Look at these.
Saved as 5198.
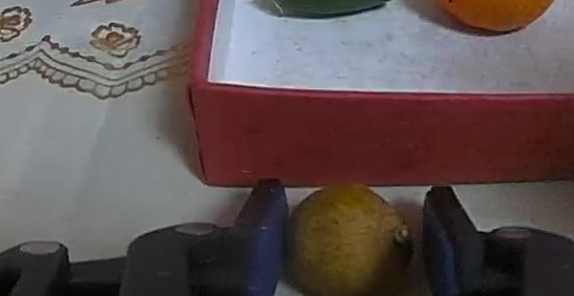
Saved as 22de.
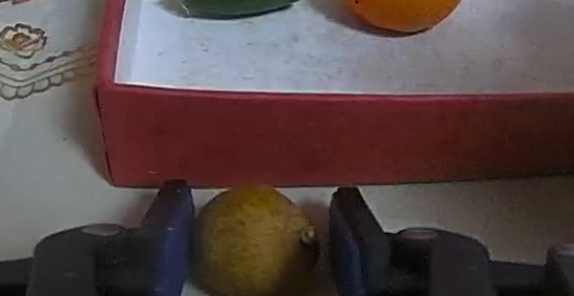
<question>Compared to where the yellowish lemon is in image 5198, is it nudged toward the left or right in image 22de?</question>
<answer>left</answer>
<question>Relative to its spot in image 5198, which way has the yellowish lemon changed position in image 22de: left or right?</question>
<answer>left</answer>
